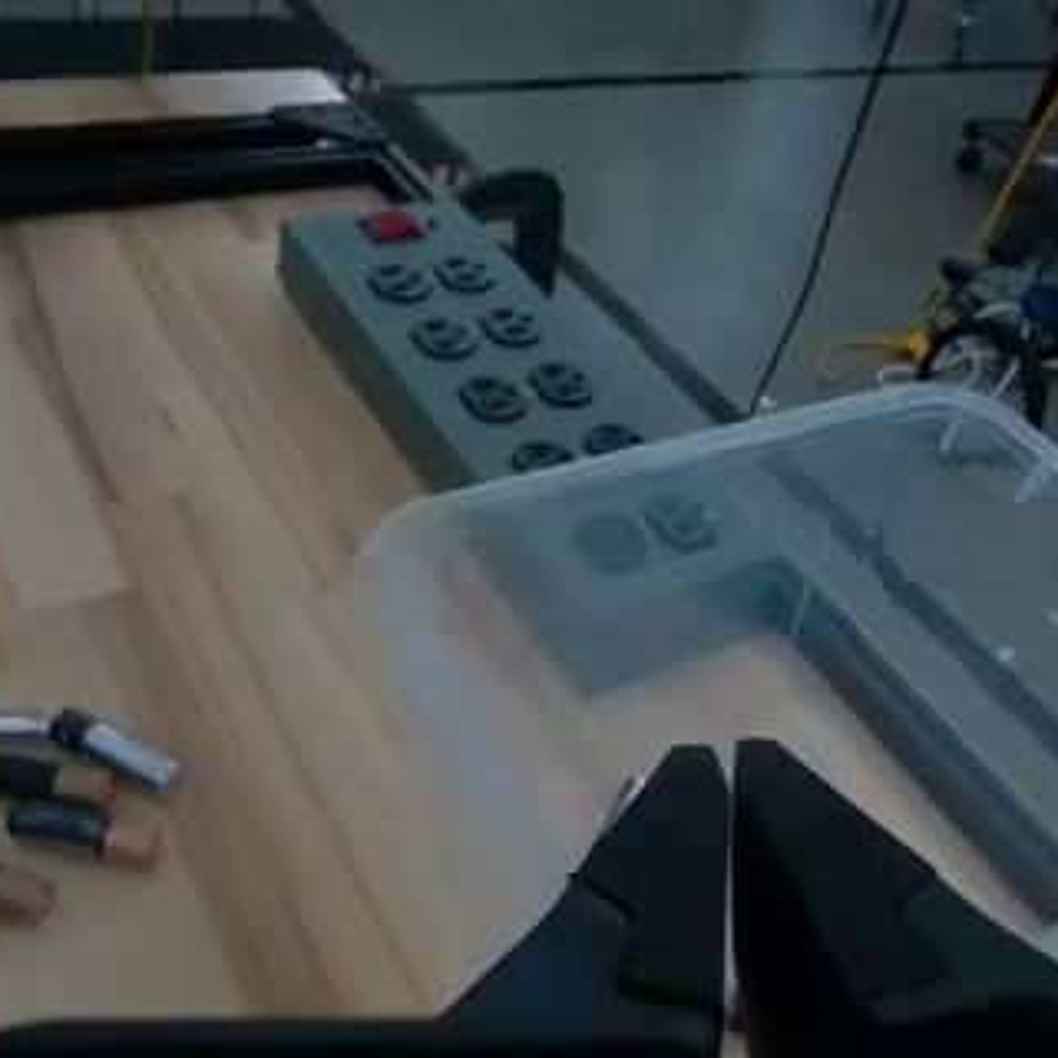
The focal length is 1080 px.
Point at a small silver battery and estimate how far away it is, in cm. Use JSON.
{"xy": [81, 732], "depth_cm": 38.0}
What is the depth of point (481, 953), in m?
0.366
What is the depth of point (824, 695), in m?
0.479
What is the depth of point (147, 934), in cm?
34.8
